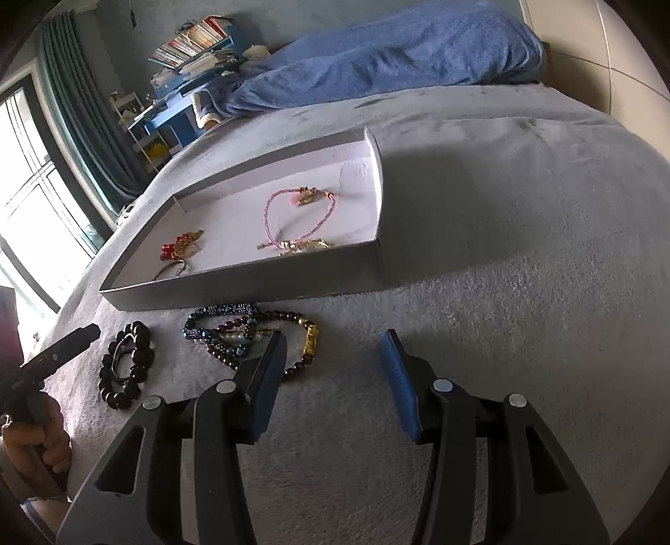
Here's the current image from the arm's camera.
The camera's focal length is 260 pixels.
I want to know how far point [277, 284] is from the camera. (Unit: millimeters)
146 mm.
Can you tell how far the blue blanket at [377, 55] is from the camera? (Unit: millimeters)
637 mm.
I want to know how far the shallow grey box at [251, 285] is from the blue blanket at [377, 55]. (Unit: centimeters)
92.7 cm.
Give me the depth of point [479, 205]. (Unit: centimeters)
16.8 cm.
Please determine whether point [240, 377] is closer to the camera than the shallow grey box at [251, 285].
Yes.
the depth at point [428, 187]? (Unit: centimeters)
20.3 cm.
